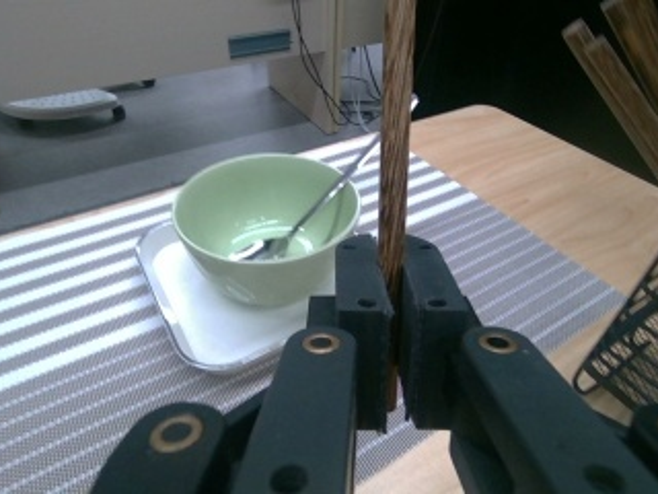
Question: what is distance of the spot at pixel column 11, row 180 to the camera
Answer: ~1468 mm

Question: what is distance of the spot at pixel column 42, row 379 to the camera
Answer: ~266 mm

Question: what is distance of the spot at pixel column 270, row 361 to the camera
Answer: ~279 mm

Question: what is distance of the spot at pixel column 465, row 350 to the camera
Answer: ~70 mm

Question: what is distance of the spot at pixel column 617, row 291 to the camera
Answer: ~331 mm

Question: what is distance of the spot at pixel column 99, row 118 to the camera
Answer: ~1792 mm

